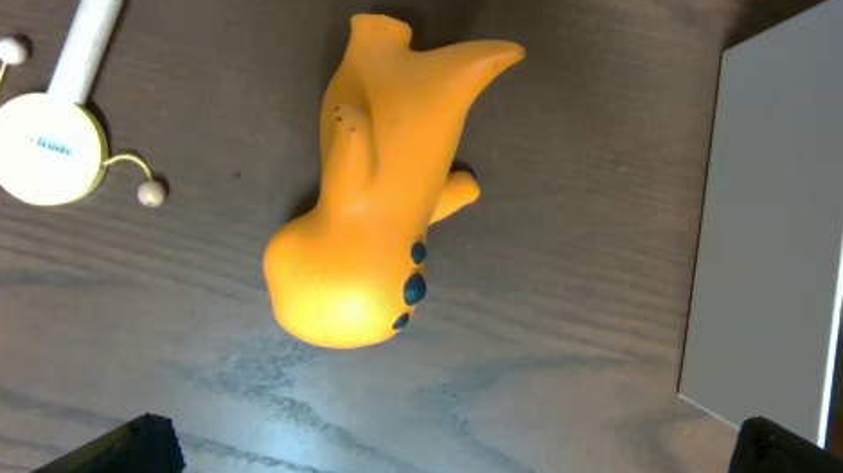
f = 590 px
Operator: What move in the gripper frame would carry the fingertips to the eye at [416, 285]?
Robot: 12 mm to the left; 47 mm down; 134 mm forward
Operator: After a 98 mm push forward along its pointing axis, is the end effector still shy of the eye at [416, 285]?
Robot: Yes
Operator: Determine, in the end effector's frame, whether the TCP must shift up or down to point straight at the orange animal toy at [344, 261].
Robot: Down
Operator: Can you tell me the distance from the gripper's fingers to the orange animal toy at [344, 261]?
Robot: 141 mm
